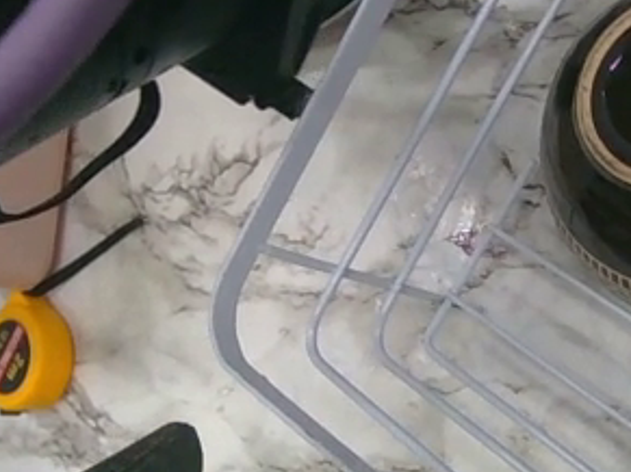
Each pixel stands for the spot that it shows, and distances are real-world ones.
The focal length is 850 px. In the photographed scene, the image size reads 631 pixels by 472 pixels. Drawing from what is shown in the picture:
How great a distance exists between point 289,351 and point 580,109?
0.202 metres

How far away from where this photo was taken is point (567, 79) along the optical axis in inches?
9.43

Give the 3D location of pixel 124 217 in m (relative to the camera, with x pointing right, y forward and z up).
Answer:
(-0.097, 0.472, 0.008)

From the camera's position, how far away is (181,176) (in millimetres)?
450

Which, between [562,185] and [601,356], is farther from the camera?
[601,356]

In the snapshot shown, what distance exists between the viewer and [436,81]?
365 mm

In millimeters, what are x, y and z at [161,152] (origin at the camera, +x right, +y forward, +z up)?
(-76, 462, 41)

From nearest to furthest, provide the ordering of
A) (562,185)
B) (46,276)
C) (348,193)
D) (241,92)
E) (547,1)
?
(562,185)
(241,92)
(547,1)
(348,193)
(46,276)

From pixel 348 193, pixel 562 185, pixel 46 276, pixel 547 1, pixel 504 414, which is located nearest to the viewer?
pixel 562 185

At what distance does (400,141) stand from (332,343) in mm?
92

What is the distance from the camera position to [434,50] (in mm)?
368

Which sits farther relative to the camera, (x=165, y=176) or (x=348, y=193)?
(x=165, y=176)

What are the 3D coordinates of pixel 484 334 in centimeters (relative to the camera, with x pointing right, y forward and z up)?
(6.6, 32.9, -3.9)

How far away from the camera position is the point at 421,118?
1.163ft

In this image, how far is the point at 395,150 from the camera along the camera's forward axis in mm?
371

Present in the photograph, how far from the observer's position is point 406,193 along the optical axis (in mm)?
364

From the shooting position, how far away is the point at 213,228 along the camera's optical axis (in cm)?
43.0

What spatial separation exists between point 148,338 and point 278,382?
8.8 centimetres

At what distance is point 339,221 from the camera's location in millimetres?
383

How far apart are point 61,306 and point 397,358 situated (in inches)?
8.67

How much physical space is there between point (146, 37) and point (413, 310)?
17.2 centimetres
